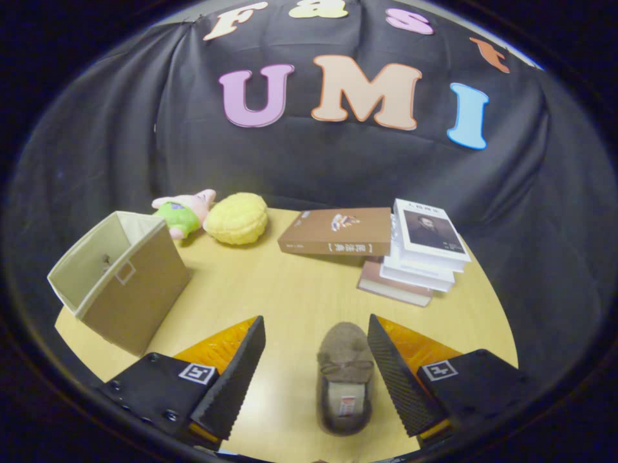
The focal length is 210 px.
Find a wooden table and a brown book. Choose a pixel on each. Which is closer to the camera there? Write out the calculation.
Wooden table: at (295, 296), depth ≈ 41.1 cm
Brown book: at (337, 233), depth ≈ 47.7 cm
Depths: 41.1 < 47.7
Closer: wooden table
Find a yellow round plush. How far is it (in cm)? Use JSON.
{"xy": [237, 218], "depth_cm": 48.1}
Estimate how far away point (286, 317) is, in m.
0.368
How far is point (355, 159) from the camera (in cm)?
67.9
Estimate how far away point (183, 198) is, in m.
0.526
